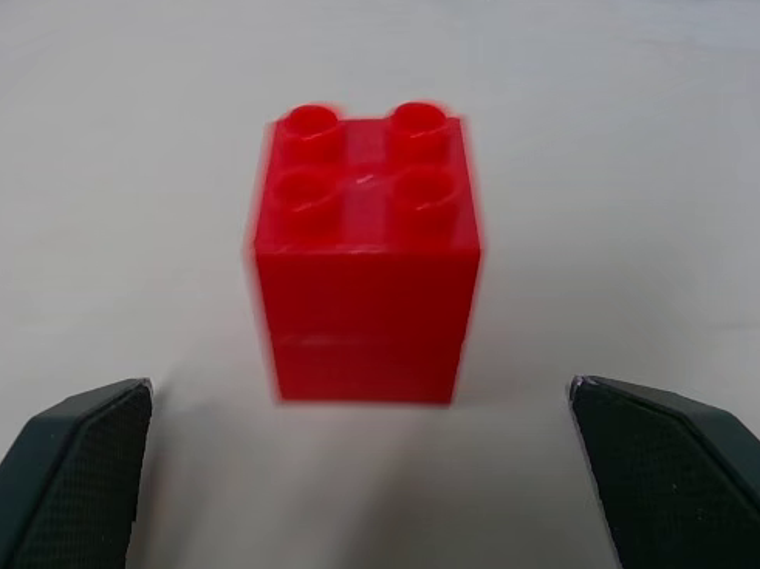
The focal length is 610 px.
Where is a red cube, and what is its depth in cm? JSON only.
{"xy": [364, 251], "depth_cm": 7.7}
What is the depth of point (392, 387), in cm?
9.9
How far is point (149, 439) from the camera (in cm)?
10.2
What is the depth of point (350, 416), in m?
0.103
